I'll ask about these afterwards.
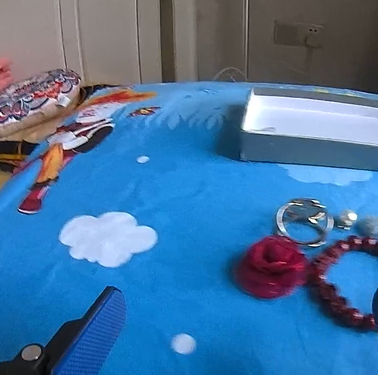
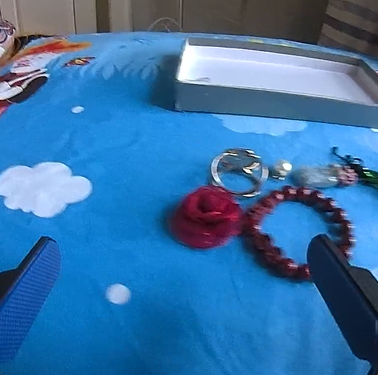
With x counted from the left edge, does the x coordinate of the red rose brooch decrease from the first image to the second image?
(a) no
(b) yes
(b) yes
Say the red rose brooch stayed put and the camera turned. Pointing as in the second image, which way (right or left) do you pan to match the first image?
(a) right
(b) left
(b) left
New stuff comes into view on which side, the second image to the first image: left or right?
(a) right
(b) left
(b) left
